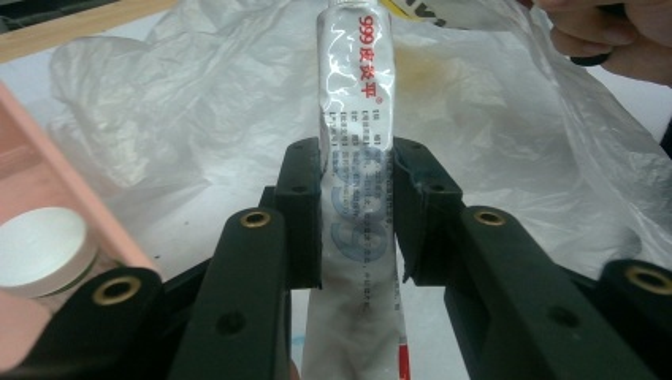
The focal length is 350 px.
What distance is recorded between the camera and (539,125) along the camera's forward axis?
0.30 m

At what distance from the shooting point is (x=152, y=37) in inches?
13.66

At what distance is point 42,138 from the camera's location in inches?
6.01

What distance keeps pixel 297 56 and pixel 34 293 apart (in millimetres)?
280

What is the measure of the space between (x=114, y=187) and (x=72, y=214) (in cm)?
8.3

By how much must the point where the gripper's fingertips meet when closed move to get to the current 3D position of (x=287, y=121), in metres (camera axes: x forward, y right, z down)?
(0.182, -0.046, -0.054)

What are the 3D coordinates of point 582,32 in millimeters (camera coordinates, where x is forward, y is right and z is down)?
(176, 127, -82)

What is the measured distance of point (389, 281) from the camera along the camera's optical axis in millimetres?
93

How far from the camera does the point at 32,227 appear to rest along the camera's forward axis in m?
0.16

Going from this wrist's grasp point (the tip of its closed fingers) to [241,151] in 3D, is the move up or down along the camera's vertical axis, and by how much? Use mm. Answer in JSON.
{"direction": "up", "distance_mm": 26}

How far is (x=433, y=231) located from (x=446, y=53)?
326 millimetres

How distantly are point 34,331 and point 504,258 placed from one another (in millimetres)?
230

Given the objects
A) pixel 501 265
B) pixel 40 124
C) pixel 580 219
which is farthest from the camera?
pixel 40 124

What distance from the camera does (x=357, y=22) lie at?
9.2cm

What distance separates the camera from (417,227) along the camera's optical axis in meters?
0.08

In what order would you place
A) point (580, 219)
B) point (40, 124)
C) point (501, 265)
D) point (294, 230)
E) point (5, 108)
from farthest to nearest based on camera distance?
point (40, 124), point (580, 219), point (5, 108), point (294, 230), point (501, 265)

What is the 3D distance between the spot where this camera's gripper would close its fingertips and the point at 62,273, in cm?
13.6

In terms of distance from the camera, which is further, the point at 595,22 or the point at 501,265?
the point at 595,22

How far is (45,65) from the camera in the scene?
1.045 ft

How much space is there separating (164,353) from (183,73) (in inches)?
12.06

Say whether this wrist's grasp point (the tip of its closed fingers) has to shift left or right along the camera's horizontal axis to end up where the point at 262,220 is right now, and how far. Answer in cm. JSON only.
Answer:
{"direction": "left", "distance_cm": 2.1}

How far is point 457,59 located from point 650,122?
0.642ft

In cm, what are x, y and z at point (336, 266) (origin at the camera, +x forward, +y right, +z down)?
(9.6, 0.0, 2.1)

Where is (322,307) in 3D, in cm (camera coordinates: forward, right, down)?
(9.3, -0.4, 3.2)

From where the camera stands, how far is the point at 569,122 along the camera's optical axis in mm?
301

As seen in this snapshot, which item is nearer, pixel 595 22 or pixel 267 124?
pixel 595 22
